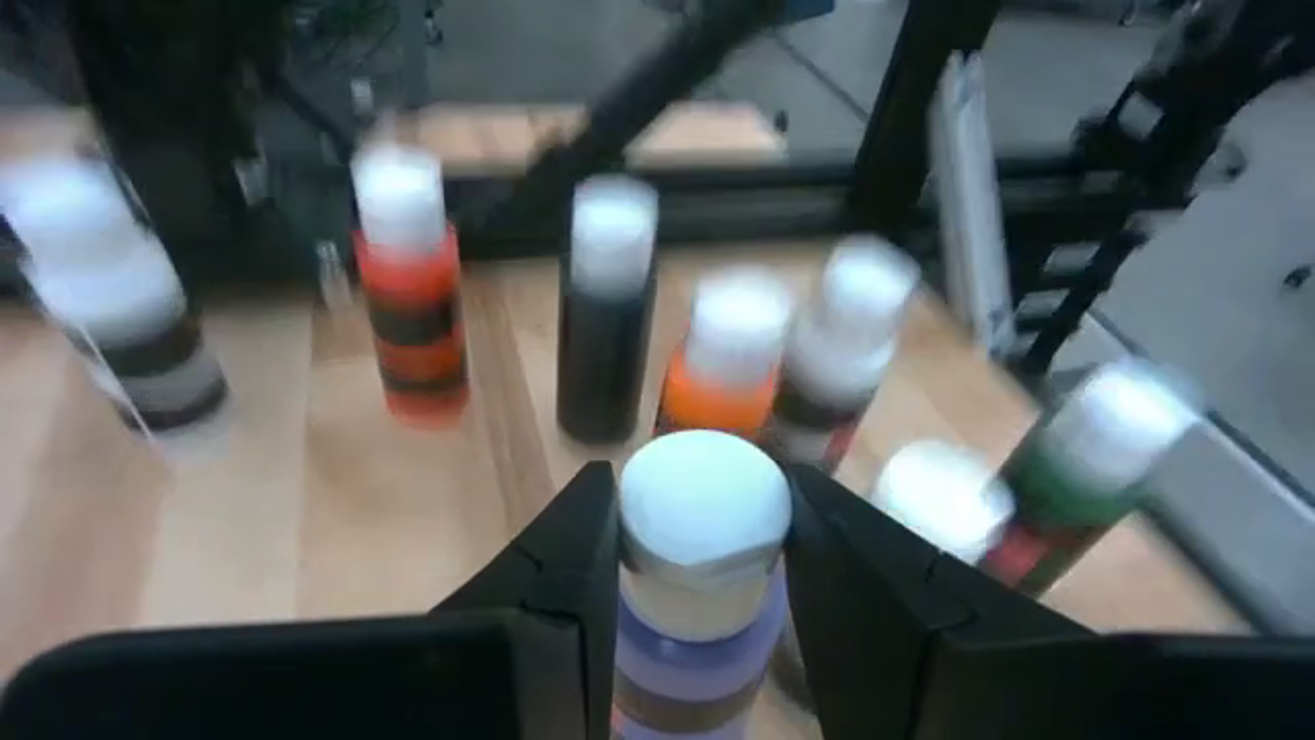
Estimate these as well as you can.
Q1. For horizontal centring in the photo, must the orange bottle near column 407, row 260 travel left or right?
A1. Right.

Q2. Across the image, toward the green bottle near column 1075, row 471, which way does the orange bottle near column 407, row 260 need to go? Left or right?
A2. Right.

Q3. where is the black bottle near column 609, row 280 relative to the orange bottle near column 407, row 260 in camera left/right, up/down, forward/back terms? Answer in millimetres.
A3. Right 66 mm, down 7 mm, back 2 mm.

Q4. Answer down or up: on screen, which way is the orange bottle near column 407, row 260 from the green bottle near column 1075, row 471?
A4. Up.

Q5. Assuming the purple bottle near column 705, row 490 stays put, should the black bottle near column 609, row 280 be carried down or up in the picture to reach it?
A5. Down.

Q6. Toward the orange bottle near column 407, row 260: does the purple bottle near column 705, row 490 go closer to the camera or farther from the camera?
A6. Farther.

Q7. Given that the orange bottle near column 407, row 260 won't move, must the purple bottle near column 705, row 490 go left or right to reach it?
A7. Left.

